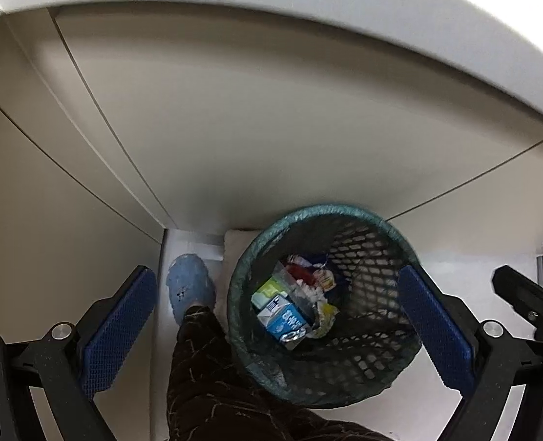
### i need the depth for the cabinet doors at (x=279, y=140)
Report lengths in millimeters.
About 251mm

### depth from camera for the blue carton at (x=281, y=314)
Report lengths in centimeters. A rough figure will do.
About 53cm

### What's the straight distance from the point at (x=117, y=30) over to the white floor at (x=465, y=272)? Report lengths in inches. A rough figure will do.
About 48in

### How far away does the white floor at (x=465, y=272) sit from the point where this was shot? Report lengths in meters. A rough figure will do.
About 0.96m

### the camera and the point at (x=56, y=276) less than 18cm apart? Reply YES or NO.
NO

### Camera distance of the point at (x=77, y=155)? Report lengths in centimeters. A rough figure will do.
About 26cm

